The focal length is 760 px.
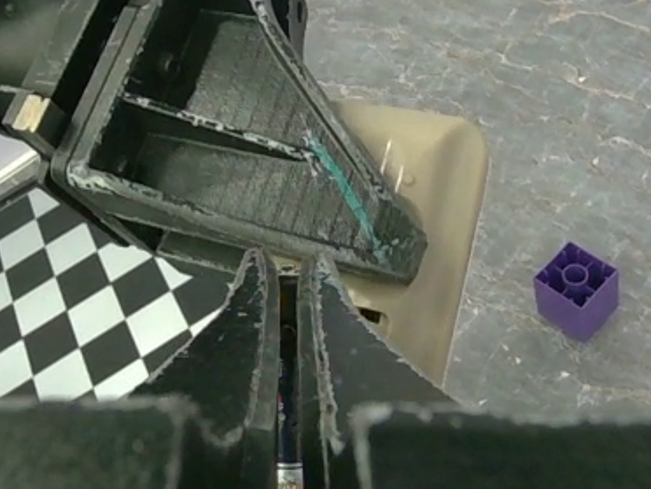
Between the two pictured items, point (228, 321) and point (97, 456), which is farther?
point (228, 321)

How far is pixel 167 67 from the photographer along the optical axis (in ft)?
0.626

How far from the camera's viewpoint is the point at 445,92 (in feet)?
1.911

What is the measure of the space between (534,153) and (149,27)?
39.0 centimetres

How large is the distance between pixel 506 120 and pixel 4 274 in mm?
393

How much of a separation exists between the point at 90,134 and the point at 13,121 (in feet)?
0.061

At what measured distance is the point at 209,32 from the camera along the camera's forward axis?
0.643 feet

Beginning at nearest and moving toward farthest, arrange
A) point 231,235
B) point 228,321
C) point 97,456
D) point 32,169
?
point 97,456 < point 228,321 < point 231,235 < point 32,169

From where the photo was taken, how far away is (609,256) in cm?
46.4

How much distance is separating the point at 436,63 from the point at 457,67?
0.063 ft

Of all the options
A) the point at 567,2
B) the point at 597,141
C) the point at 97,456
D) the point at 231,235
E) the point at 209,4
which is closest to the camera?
the point at 97,456

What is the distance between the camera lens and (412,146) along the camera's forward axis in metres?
0.185

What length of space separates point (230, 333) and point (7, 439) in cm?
6.6

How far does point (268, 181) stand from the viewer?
18.0cm

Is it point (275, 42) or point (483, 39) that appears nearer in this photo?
point (275, 42)

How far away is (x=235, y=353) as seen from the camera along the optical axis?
0.308 feet

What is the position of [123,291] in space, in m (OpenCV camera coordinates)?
(-0.141, 0.032, 0.527)

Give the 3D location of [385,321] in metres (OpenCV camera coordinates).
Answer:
(0.014, 0.017, 0.175)

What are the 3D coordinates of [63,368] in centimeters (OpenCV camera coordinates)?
(-17.3, 8.1, 50.1)

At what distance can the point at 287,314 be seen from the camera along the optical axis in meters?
0.114

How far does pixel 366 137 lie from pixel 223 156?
0.119ft

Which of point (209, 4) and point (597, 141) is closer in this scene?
point (209, 4)

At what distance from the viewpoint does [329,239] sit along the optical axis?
0.568 ft
